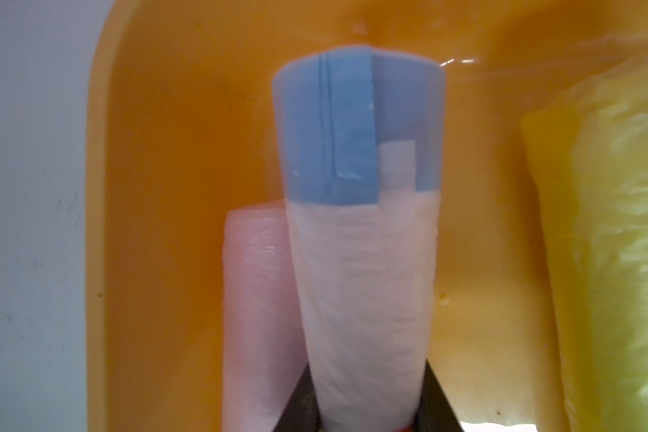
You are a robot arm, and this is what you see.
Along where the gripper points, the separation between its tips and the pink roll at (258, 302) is 0.5 in.
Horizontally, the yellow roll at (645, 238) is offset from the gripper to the right.
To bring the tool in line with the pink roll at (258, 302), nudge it left.
